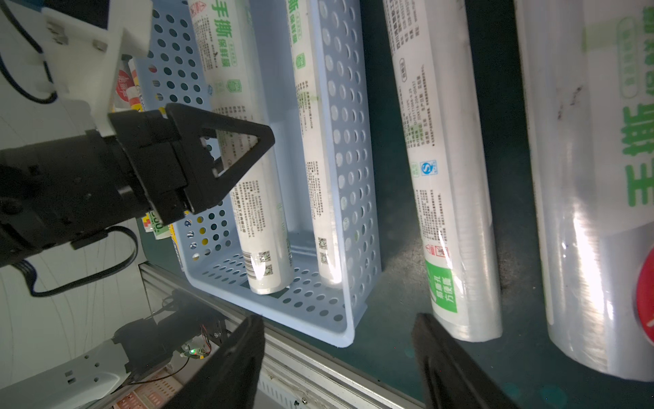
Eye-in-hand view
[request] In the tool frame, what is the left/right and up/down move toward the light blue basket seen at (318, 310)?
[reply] Shift 0.7 inches left and 3.3 inches down.
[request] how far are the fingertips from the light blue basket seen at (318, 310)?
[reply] 4.6 inches in a straight line.
